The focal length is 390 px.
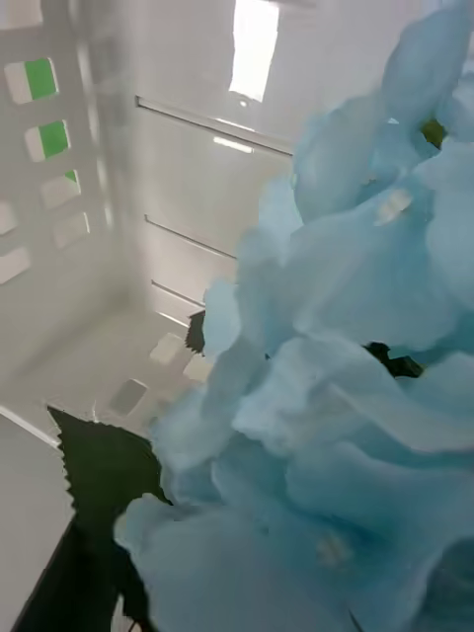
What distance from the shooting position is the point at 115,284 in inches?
10.00

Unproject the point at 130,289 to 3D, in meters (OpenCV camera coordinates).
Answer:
(-0.070, -0.018, 0.260)

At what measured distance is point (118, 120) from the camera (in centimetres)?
18.4

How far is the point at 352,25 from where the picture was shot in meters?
0.120

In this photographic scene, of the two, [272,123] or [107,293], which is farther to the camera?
[107,293]

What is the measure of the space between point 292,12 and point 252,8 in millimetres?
15

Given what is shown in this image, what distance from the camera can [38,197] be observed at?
0.184 metres

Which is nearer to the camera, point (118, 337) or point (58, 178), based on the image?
point (58, 178)

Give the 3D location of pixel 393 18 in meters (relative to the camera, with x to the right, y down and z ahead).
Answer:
(0.047, -0.089, 0.114)

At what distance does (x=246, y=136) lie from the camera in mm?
160

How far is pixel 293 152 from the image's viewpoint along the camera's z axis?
155 millimetres

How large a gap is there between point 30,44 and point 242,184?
10.0 cm

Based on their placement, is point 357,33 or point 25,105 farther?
point 25,105

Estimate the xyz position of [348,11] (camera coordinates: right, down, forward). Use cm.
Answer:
(3.5, -9.4, 11.8)

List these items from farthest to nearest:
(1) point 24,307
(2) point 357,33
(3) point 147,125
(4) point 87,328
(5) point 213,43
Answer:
1. (4) point 87,328
2. (1) point 24,307
3. (3) point 147,125
4. (5) point 213,43
5. (2) point 357,33

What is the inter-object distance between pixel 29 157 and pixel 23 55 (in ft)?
0.128

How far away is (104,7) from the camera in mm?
153

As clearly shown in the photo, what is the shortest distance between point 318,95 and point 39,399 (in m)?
0.210

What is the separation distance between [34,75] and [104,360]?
154 mm

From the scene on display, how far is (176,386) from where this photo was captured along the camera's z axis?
240 millimetres

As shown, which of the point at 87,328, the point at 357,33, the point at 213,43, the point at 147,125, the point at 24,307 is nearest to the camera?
the point at 357,33

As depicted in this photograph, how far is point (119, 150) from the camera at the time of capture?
0.640 ft

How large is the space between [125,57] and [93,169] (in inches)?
2.26
